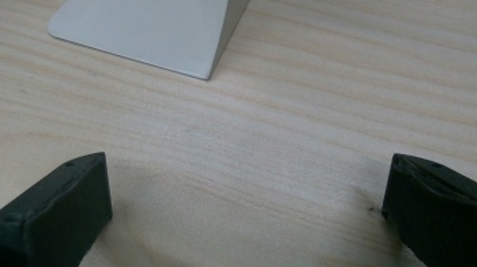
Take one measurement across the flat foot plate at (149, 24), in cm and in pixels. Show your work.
Physical size ≈ 8.8 cm
Edge pixels: (49, 32), (233, 32)
Size in pixels = 233 - 49 = 184 px
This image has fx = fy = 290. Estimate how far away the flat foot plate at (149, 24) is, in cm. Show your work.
Depth = focal length · physical size / size in pixels = 290 · 8.8 / 184 = 13.9 cm
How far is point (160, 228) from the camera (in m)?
0.10
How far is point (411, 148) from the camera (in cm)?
11.2
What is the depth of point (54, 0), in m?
0.15
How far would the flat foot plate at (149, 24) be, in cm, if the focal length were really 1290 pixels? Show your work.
Depth = focal length · physical size / size in pixels = 1290 · 8.8 / 184 = 61.7 cm
